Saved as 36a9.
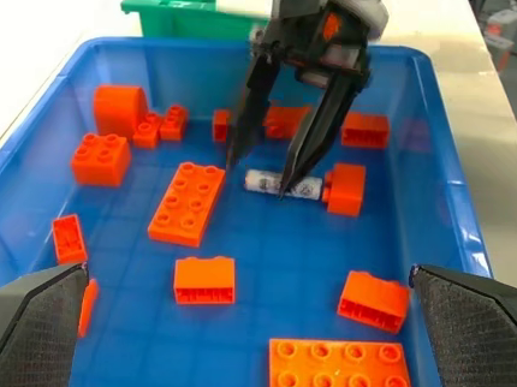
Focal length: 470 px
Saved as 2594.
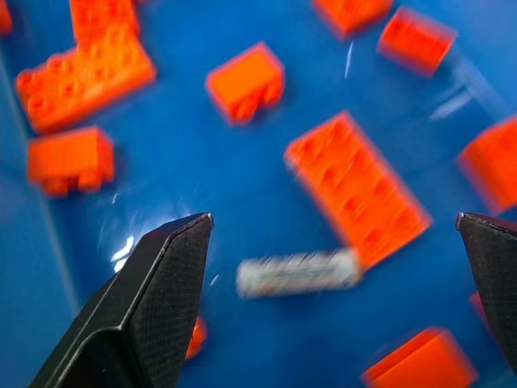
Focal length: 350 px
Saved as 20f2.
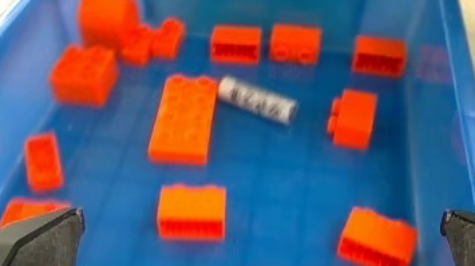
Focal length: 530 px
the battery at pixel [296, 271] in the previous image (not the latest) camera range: 14.1 cm
